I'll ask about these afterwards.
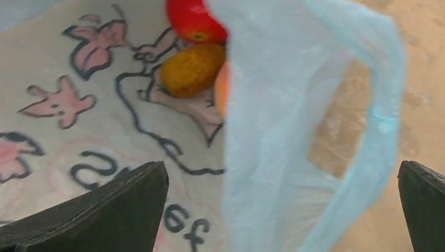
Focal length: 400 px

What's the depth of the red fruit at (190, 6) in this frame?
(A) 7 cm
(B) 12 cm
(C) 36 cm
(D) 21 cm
(C)
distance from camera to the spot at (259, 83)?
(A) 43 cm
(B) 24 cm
(B)
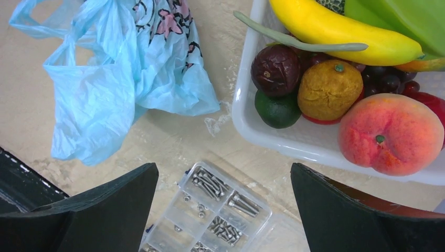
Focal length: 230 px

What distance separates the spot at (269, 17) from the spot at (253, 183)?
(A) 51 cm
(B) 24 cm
(B)
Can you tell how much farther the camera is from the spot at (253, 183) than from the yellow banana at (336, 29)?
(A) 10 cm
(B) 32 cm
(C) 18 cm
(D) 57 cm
(C)
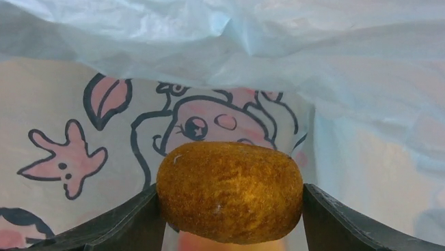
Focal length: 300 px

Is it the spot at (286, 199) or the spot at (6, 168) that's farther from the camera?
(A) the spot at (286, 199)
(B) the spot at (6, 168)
(B)
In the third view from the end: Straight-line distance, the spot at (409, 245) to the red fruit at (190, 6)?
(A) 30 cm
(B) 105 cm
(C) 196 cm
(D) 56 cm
(A)
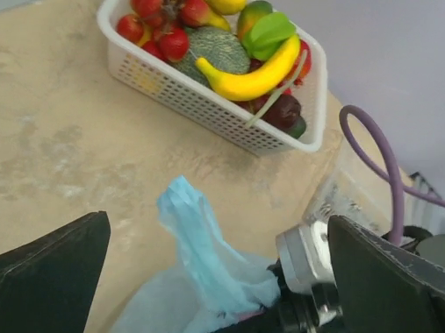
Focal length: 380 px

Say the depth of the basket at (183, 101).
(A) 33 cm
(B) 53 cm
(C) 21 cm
(B)
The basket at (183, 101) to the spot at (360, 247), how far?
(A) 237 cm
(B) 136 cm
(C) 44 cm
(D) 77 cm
(C)
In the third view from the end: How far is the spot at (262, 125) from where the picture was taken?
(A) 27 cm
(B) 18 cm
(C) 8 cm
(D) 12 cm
(A)
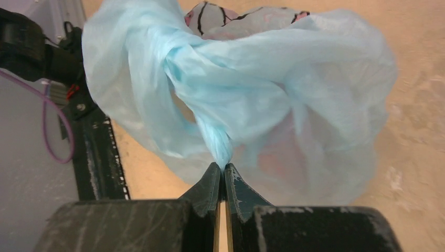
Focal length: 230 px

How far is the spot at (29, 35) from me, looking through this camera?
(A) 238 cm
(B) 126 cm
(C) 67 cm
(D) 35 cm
(D)
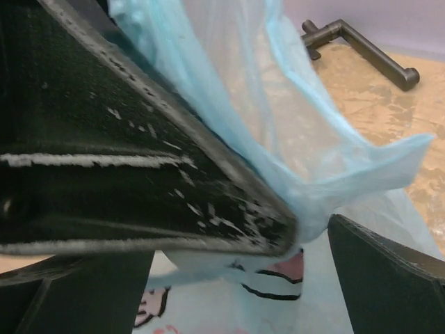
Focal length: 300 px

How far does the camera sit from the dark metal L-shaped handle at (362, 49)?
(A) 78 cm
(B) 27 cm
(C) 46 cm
(C)
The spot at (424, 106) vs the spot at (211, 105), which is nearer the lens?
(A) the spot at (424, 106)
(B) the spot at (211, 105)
(B)
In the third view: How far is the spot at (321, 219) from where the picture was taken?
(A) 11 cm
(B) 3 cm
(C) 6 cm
(A)
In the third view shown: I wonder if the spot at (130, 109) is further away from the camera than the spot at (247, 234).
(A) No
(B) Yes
(B)
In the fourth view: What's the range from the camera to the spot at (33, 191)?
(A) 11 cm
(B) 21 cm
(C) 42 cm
(C)
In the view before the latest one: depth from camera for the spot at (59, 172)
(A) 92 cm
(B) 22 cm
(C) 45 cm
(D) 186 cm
(C)
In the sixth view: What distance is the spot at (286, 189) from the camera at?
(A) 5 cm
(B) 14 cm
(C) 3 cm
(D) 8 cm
(D)
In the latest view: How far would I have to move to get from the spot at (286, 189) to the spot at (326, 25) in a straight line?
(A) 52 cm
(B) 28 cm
(A)
